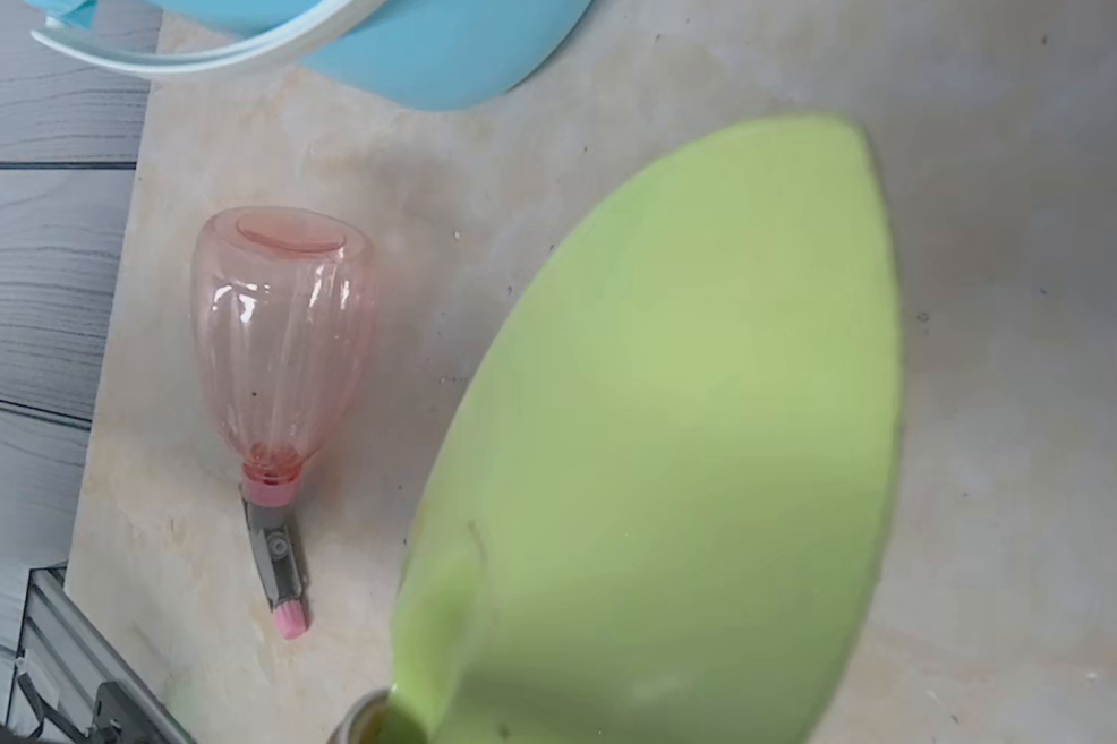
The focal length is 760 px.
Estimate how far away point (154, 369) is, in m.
0.550
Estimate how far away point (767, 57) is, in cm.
24.8
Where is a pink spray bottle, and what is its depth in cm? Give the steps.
Position in the image: (284, 341)
Endpoints: (285, 207), (285, 638)
Size in pixels = 638 - 207 = 431 px
Real size ≈ 20.0 cm
Depth = focal length * real size / size in pixels = 760 * 20.0 / 431 = 35.3 cm
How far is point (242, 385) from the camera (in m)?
0.334
